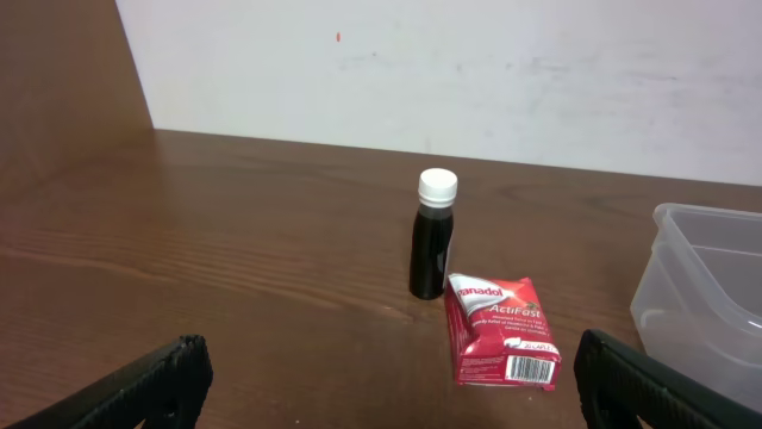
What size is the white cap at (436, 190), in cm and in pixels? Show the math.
Actual size: about 3.2 cm
Edges: (435, 207), (439, 168)
Size in pixels = sqrt((439 - 435)^2 + (207 - 168)^2) = 39 px
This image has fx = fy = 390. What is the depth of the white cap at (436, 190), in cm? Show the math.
Distance = focal length * actual size / size in pixels = 390 * 3.2 / 39 = 32.0 cm
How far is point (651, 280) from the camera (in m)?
0.297
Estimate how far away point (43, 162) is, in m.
0.532
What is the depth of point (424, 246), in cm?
32.1
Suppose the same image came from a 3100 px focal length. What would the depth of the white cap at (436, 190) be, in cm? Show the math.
Distance = focal length * actual size / size in pixels = 3100 * 3.2 / 39 = 254.4 cm
